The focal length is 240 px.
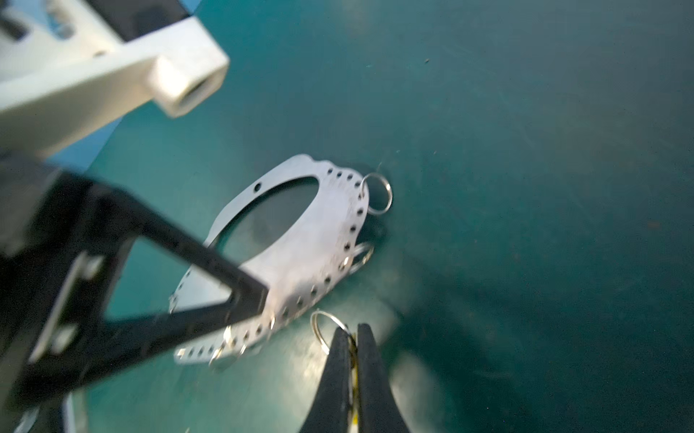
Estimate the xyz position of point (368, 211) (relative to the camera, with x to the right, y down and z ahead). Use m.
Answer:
(0.012, 0.008, 0.154)

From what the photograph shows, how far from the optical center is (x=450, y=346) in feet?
0.376

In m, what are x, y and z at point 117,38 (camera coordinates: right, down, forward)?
(-0.083, -0.053, 0.086)

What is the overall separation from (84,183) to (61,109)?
0.026 meters

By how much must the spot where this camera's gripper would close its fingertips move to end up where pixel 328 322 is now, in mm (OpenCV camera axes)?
(-11, 18, 49)

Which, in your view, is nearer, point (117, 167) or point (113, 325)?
point (113, 325)

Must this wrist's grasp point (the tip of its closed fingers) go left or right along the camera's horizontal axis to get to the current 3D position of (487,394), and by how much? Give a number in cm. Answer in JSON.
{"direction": "right", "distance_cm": 6.0}

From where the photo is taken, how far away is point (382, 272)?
0.456ft

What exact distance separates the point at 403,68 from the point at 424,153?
0.069m

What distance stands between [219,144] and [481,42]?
24.2 cm

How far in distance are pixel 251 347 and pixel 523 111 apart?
0.213 m

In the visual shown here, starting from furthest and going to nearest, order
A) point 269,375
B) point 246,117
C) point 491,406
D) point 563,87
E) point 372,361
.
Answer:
point 246,117, point 269,375, point 563,87, point 491,406, point 372,361

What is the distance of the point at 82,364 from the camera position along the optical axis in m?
0.075

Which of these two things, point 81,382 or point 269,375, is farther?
point 269,375

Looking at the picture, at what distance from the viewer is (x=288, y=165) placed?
0.194m

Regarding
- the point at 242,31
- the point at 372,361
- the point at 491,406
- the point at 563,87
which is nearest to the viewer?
the point at 372,361

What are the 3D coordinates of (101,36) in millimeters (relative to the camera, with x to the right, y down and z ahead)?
(-87, -53, 85)

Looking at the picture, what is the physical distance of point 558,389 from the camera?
0.314ft

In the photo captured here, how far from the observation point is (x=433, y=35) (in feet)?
0.575

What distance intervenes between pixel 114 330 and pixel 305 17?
28.2cm

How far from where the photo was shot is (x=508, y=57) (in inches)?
5.74

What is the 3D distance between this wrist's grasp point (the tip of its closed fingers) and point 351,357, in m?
0.032

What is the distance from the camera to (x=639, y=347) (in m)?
0.090

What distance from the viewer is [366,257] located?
145mm

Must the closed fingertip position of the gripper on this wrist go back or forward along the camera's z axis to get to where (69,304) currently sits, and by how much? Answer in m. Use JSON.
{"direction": "back", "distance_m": 0.021}

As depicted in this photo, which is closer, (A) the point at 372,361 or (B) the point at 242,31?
(A) the point at 372,361
